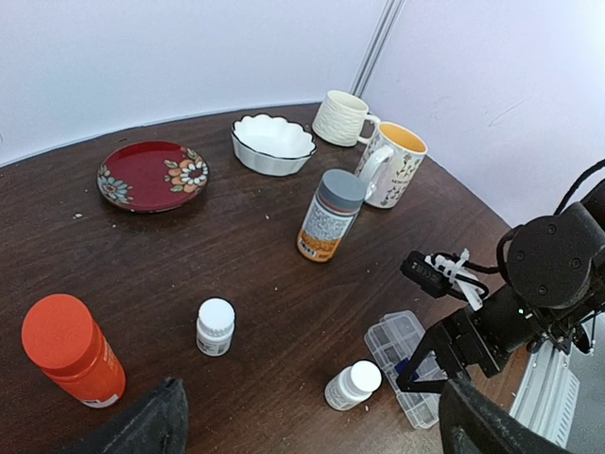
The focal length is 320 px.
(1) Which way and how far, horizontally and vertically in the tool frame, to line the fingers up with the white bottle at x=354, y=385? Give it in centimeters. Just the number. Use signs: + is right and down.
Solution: [3.2, 12.2]
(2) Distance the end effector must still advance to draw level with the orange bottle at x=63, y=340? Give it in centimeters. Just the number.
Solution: 4.0
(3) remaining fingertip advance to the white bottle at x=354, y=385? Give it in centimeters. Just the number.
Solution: 10.5
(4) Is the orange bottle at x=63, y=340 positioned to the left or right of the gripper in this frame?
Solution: left
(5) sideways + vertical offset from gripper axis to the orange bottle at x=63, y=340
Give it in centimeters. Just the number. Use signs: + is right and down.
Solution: [-14.9, 2.9]
